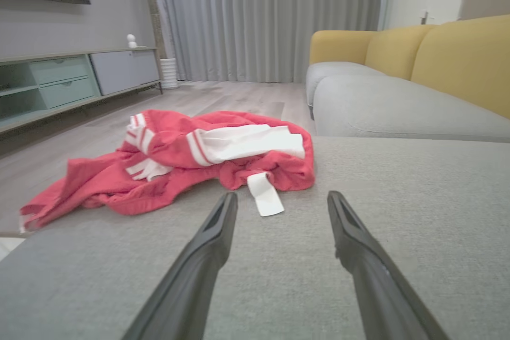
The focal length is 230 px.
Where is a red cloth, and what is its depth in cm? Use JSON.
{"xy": [97, 184], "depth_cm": 25.8}
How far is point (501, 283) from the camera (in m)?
0.17
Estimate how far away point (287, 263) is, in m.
0.20
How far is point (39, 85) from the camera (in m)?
1.36
